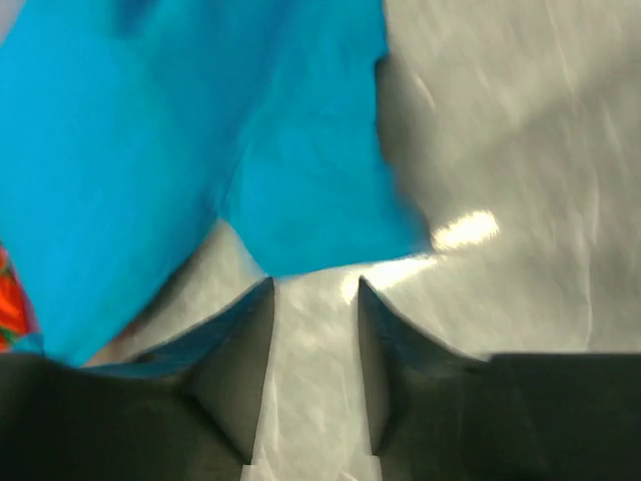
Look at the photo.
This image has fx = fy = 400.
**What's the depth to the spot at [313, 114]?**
26.9 cm

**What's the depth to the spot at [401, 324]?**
9.8 cm

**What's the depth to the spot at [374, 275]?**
26.7 cm

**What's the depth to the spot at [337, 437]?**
28.9 cm

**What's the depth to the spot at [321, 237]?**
27.5 cm

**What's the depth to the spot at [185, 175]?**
32.4 cm

